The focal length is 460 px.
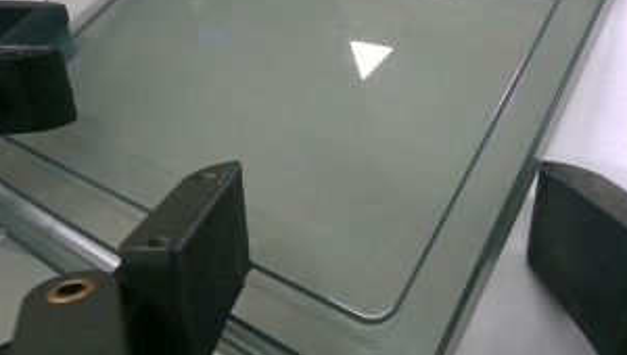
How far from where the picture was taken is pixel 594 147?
0.350 feet

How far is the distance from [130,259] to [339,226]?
62 millimetres

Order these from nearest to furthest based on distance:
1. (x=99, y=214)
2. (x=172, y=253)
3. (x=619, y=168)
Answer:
(x=172, y=253)
(x=619, y=168)
(x=99, y=214)

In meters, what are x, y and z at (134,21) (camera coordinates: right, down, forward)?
(-0.076, -0.066, 0.207)

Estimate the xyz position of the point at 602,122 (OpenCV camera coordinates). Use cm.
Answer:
(7.3, -1.4, 10.8)

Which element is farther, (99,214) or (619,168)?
(99,214)

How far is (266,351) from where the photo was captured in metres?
0.097

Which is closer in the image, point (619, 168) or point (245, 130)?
point (619, 168)

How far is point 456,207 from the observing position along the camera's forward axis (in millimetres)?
112

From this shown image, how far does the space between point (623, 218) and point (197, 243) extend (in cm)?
6.7

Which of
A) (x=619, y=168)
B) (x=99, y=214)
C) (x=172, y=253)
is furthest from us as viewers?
(x=99, y=214)

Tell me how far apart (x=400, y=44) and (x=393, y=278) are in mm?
76

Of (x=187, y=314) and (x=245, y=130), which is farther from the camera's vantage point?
(x=245, y=130)

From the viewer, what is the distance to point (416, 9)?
14.9 centimetres

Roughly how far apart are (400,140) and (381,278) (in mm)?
41

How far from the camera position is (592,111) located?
111 mm

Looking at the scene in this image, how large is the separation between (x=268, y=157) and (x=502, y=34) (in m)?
0.079

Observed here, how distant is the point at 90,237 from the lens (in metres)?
0.139

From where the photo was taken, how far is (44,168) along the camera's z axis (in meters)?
0.171

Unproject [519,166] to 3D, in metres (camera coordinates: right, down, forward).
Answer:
(0.051, -0.003, 0.108)

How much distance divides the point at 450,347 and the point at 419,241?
0.026m

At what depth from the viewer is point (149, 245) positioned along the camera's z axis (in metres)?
0.070

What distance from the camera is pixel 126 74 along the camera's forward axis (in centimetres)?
18.9
